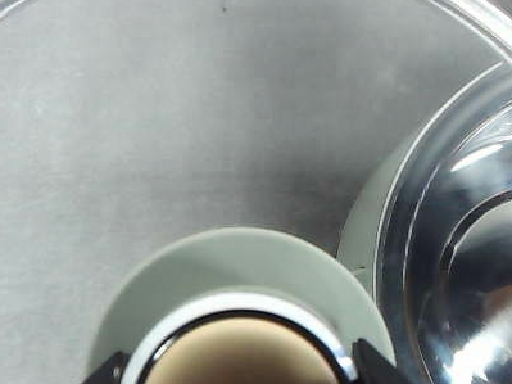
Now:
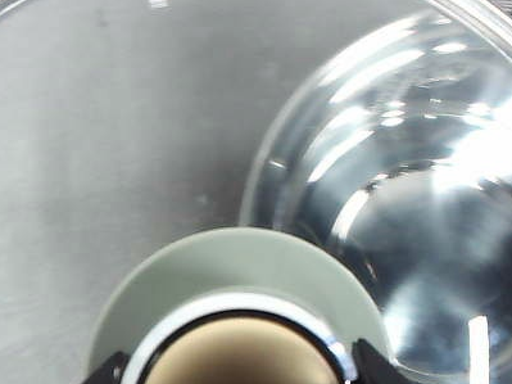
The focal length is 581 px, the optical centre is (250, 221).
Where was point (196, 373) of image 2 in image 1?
moved
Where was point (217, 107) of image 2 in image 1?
[330, 104]
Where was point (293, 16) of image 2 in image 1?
[419, 21]
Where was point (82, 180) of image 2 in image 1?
[189, 161]
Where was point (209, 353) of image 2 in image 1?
moved
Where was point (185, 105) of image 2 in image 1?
[298, 99]
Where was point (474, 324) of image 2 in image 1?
out of view
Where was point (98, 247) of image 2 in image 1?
[196, 228]
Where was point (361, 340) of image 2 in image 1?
on the gripper
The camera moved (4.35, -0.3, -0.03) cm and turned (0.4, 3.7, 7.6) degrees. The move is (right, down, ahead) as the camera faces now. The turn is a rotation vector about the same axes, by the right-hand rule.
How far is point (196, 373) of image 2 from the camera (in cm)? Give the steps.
Match in image 1: it moved, so can't triangulate
Depth ≈ 8.5 cm
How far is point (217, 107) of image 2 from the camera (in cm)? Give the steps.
Match in image 1: (330, 104)
Lens distortion: small
Corrected for the turn = (330, 104) rotated by (-0.4, -3.7, -7.6) degrees = (276, 102)
Disparity in x = 276 - 217 = 59 px
Pixels from centre = 276 - 250 = 26 px
Depth = (focal length · move right - pixels from centre · move ahead) / disparity = (581 · 4.35 - 26 · (-0.03)) / 59 = (2527.35 - (-0.78)) / 59 = 2528.13 / 59 = 42.8 cm
